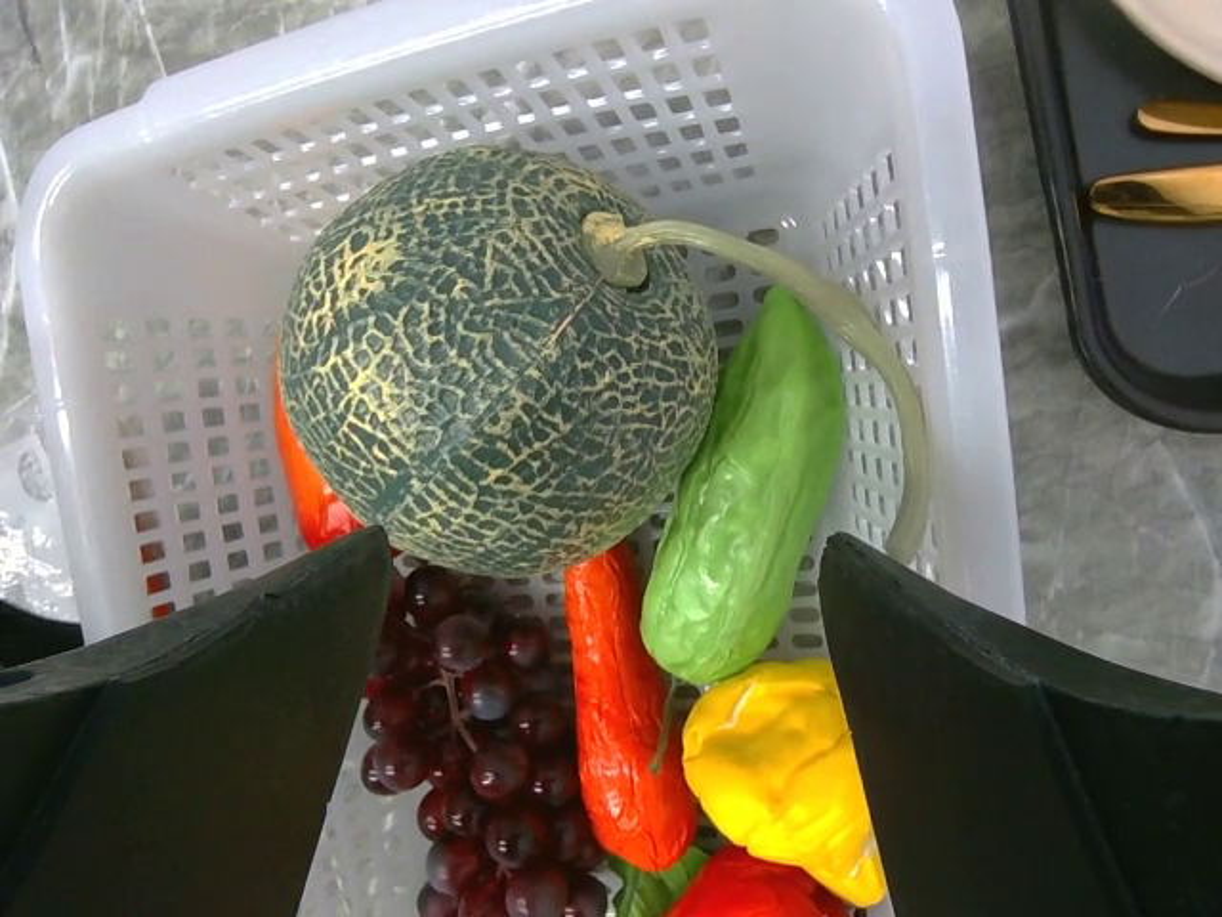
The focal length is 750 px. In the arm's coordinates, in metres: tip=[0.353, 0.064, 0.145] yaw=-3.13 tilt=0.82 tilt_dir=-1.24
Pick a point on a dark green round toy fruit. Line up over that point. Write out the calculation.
Dark green round toy fruit: at (503, 405)
Spot straight below the gripper: (699, 485)
Gap right in the picture: about -0.026 m
Gap up in the picture: about 0.028 m
Picture right, in the arm's axes = (cos(yaw), sin(yaw)) = (cos(-3.13), sin(-3.13)) = (-1.000, -0.012)
Picture up, in the arm's axes = (-sin(yaw), cos(yaw)) = (0.012, -1.000)
Move = gap right * picture right + gap up * picture up = -0.026 * (-1.000, -0.012) + 0.028 * (0.012, -1.000) = (0.026, -0.028) m
New position = tip + move = (0.353, 0.064) + (0.026, -0.028) = (0.379, 0.036) m
Distance to move = sqrt(0.026^2 + (-0.028)^2) = 0.038 m
Lined up before moving (within 0.02 m)? 0.038 >= 0.02, so no
